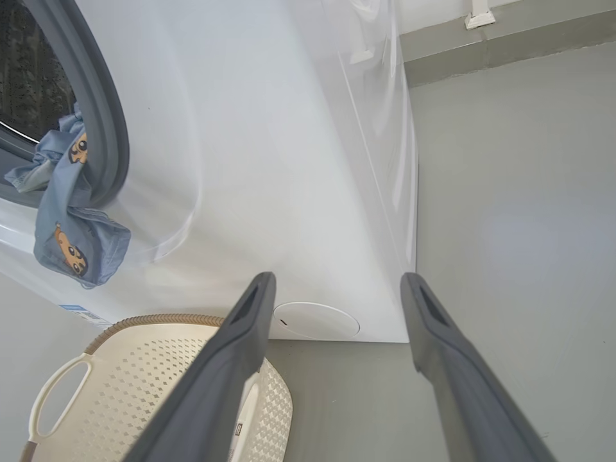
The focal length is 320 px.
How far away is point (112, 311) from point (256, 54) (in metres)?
0.50

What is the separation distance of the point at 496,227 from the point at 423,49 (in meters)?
0.58

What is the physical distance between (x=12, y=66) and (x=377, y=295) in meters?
0.58

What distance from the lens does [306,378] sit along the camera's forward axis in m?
0.42

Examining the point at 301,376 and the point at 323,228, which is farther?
the point at 301,376

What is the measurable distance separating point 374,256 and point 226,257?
0.14 m

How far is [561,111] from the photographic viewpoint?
0.58 m

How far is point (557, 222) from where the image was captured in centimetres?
42.4

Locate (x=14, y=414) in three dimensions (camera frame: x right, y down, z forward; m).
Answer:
(-0.562, 0.351, 0.606)

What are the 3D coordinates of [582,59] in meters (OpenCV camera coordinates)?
(0.634, -0.398, 0.667)

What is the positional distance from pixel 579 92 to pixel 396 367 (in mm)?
671

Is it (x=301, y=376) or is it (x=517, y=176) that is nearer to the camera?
(x=301, y=376)

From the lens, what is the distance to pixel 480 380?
61 mm

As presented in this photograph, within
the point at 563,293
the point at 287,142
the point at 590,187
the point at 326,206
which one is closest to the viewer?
the point at 287,142

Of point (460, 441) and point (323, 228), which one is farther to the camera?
point (323, 228)

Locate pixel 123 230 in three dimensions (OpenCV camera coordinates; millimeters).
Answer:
(-177, 0, 312)

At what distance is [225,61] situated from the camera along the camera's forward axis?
159mm

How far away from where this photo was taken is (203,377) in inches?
2.61

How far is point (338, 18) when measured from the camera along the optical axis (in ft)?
0.65

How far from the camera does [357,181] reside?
212 millimetres

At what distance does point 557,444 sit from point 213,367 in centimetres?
36.8

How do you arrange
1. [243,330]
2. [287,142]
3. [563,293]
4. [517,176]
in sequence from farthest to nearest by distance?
[517,176], [563,293], [287,142], [243,330]

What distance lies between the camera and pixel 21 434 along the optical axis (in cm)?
55.9
